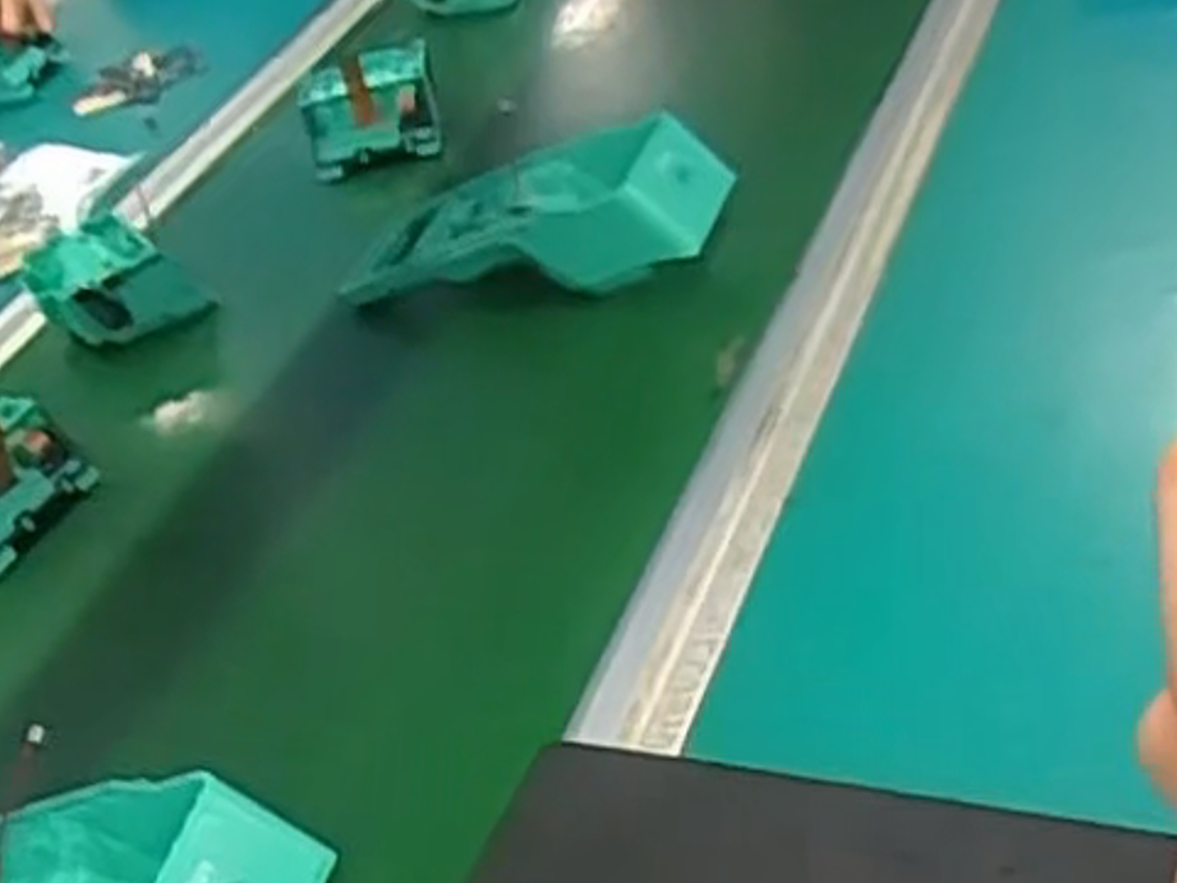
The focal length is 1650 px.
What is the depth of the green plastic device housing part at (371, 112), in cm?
93.7
